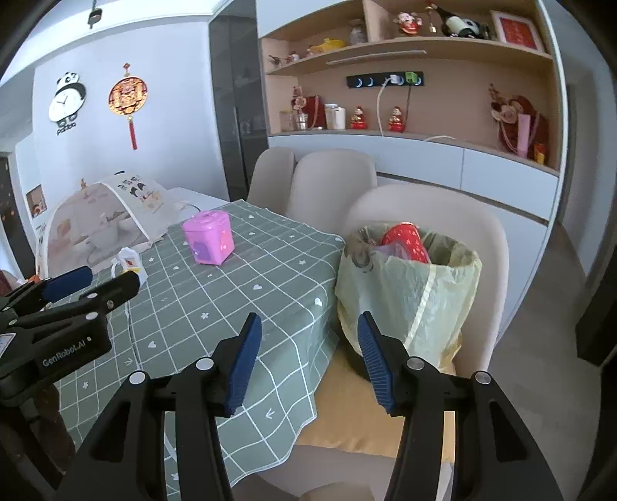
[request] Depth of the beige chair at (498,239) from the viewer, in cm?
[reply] 36.3 cm
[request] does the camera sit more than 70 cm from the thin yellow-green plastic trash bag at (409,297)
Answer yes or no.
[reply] no
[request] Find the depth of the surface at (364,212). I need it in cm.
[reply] 48.5 cm
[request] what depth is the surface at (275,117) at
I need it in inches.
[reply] 56.4 in
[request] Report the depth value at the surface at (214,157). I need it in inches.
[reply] 81.1 in
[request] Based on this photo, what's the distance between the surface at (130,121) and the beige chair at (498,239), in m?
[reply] 2.392 m
